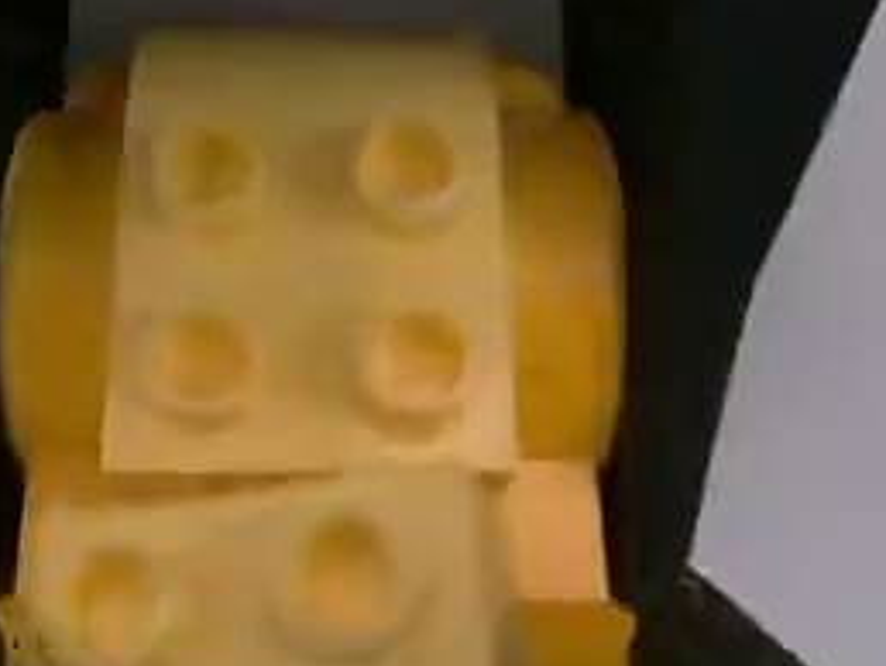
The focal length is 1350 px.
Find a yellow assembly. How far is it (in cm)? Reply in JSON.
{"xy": [276, 653], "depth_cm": 8.7}
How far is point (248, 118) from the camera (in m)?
0.106
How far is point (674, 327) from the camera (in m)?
0.106
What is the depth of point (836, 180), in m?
0.158
